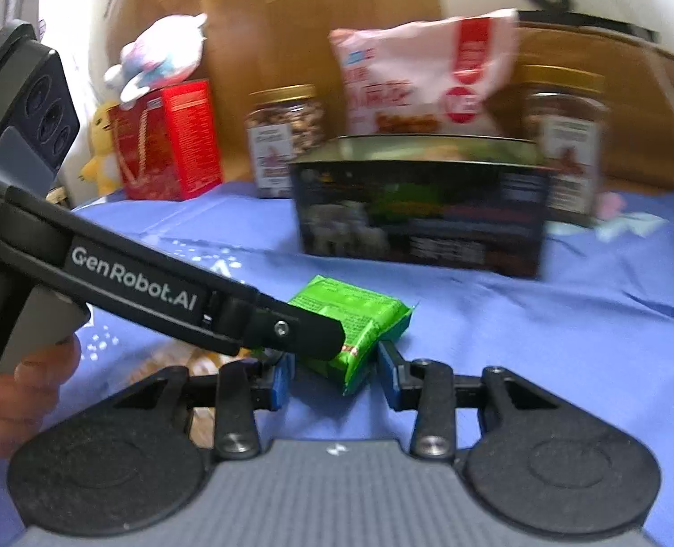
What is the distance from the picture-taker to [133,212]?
1.500ft

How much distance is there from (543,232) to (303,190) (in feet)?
0.601

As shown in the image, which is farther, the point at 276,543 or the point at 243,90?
the point at 243,90

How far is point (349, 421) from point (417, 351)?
5.5 centimetres

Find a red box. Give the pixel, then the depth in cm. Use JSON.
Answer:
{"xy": [169, 138], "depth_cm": 44.7}

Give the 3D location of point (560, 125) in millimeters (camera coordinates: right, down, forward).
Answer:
(219, -143, 247)

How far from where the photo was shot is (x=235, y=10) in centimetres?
40.7

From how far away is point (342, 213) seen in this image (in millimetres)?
253

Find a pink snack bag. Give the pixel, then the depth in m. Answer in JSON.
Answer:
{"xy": [424, 80], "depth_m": 0.316}

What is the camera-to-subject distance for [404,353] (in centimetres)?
17.3

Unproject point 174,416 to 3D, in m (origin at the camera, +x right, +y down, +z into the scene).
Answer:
(-0.036, 0.032, 0.063)

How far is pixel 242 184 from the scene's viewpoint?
53.2 cm

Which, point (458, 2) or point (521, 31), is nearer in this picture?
point (521, 31)

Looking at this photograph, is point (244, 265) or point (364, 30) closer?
point (244, 265)

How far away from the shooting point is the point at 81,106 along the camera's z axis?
0.630 metres

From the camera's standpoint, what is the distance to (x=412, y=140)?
31.7cm

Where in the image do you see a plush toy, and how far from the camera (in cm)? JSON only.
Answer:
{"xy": [160, 67], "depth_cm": 39.4}

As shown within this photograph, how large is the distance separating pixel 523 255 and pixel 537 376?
0.099 metres

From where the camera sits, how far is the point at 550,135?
25.8 centimetres

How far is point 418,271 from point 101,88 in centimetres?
94.0
